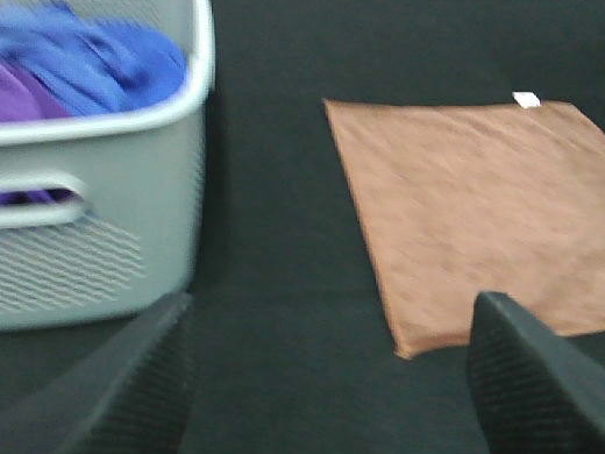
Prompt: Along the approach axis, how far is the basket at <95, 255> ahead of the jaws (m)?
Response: About 0.159 metres.

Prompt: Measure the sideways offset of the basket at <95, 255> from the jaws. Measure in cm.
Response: Best guess: 11.7 centimetres left.

